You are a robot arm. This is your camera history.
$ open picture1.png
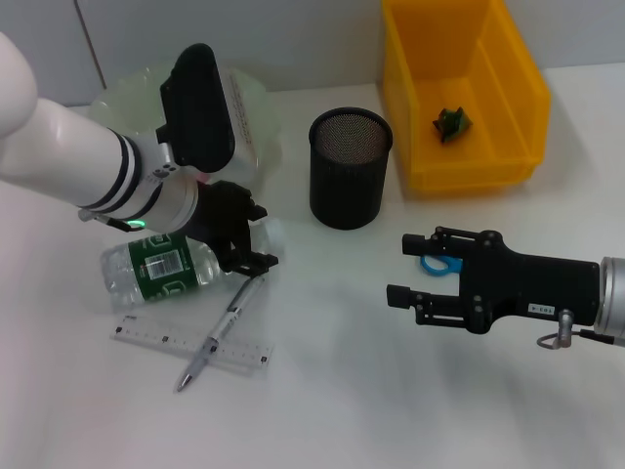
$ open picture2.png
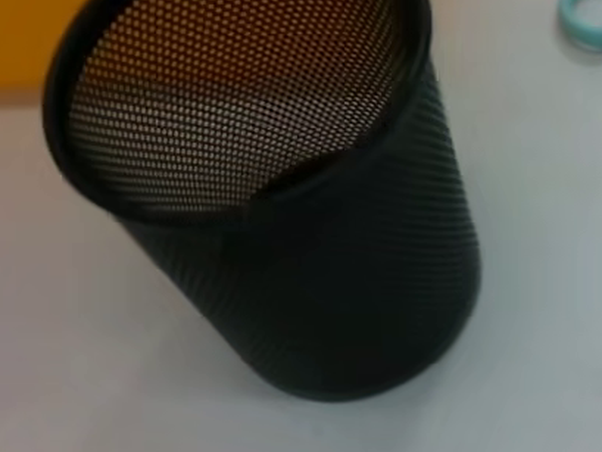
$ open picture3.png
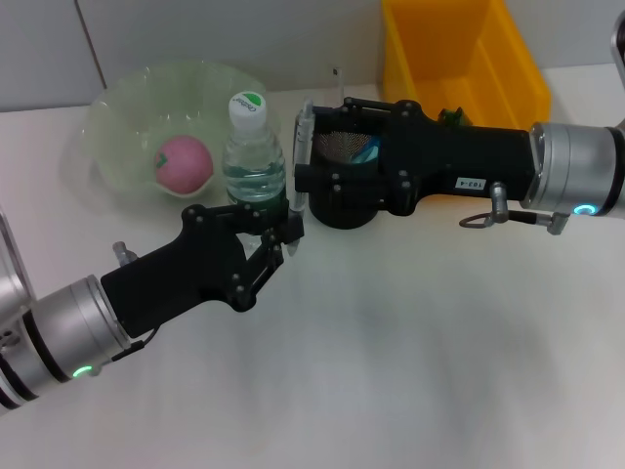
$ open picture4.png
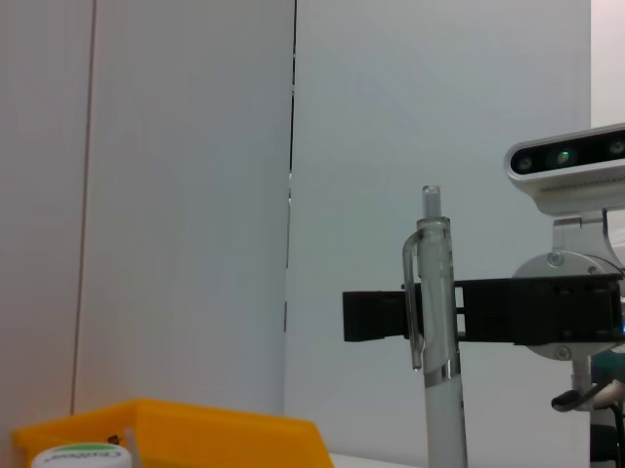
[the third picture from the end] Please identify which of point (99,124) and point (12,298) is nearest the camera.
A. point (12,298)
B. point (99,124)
B
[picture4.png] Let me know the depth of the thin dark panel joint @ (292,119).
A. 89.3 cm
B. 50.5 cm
A
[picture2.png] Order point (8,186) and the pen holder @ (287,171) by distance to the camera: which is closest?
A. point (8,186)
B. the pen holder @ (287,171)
B
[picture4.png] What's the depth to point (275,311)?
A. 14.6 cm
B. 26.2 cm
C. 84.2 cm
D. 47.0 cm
C
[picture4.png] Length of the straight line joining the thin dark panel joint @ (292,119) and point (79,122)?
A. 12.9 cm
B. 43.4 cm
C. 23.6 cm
B
